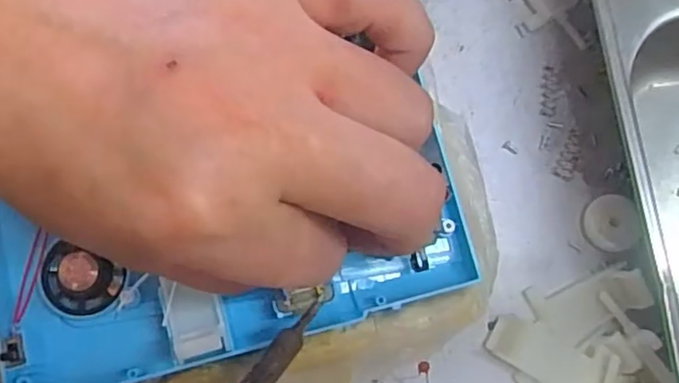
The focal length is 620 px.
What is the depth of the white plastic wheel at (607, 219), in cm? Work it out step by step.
Edges: (581, 224), (641, 224)
Real span ~ 2.5 cm
Span in pixels = 641 - 581 = 60 px
Distance = focal length * real span / span in pixels = 620 * 2.5 / 60 = 25.8 cm
